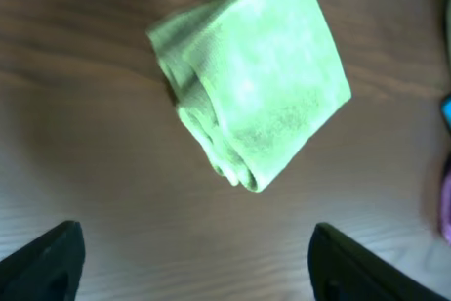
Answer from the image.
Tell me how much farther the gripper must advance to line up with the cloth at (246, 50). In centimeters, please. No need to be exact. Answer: Close to 15 centimeters.
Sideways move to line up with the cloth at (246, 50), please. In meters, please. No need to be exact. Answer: Just about 0.04 meters right.
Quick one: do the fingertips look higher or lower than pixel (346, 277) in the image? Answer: In the image, the fingertips appear higher than pixel (346, 277).
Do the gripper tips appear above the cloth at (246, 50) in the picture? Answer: No.
